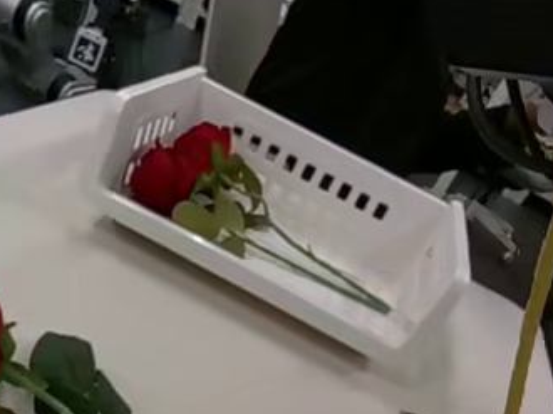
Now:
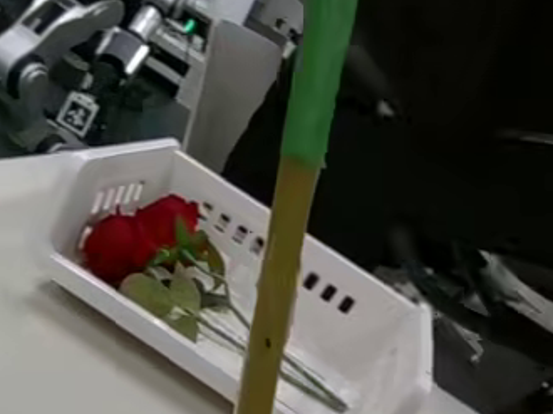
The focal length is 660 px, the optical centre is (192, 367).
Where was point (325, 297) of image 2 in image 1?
[360, 206]
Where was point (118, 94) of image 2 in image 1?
[122, 23]
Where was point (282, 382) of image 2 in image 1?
[326, 290]
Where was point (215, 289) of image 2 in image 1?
[254, 209]
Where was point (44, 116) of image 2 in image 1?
[52, 55]
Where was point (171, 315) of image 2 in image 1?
[219, 238]
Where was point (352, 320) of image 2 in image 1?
[387, 226]
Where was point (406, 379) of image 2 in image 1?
[444, 275]
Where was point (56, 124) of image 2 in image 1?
[65, 62]
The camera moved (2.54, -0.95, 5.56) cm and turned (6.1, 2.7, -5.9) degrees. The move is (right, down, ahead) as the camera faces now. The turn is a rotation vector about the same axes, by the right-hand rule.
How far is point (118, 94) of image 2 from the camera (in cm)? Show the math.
Same point in image 1: (122, 23)
Lens distortion: small
Without the rotation = (122, 23) rotated by (-6.1, -2.7, 5.9) degrees = (125, 100)
Shift in x = 125 - 118 = 7 px, too small to triangulate
Depth by eye ≈ 191.0 cm
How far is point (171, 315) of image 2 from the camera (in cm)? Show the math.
Same point in image 1: (219, 238)
Lens distortion: small
Without the rotation = (219, 238) rotated by (-6.1, -2.7, 5.9) degrees = (197, 312)
Shift in x = 197 - 171 = 26 px
Pixels from centre = 197 - 192 = 5 px
Depth = (focal length · move right - pixels from centre · move ahead) / shift = (660 · 2.54 - 5 · 5.56) / 26 = (1676.4 - 27.8) / 26 = 1648.6 / 26 = 63.4 cm
